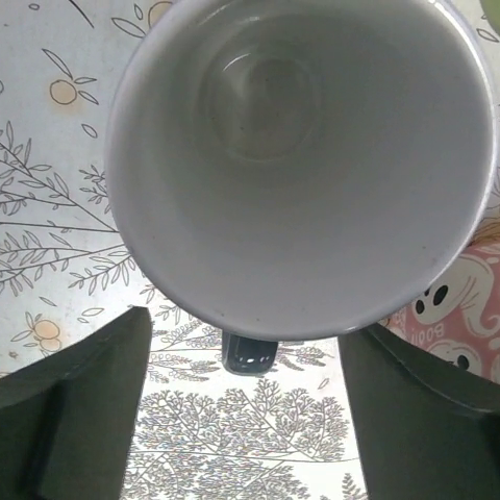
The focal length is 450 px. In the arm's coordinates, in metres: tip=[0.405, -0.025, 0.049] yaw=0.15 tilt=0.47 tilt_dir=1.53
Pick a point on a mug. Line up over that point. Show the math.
Mug: pixel (292, 103)
Going straight down, the gripper lands at: (239, 265)
Gap right in the picture ≈ 0.016 m
Gap up in the picture ≈ 0.064 m
Picture right, in the arm's axes = (cos(yaw), sin(yaw)) = (cos(0.15), sin(0.15)) = (0.989, 0.149)
Picture up, in the arm's axes = (-sin(yaw), cos(yaw)) = (-0.149, 0.989)
Move = gap right × picture right + gap up × picture up = 0.016 × (0.989, 0.149) + 0.064 × (-0.149, 0.989) = (0.006, 0.066) m
Goal = tip + move = (0.405, -0.025) + (0.006, 0.066) = (0.411, 0.041) m
Length of the move = √(0.006² + 0.066²) = 0.066 m
Lined up to begin with (within 0.02 m)? 0.066 ≥ 0.02, so no
